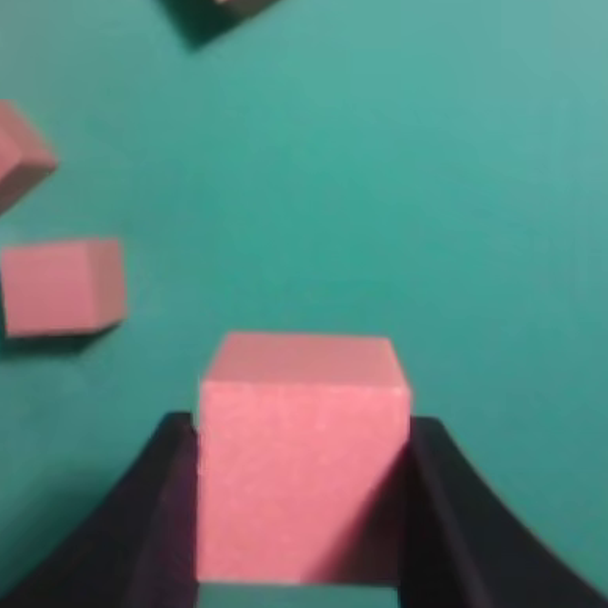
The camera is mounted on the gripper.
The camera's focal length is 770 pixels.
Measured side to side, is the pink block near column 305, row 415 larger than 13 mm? Yes
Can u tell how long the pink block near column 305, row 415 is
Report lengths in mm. ~40 mm
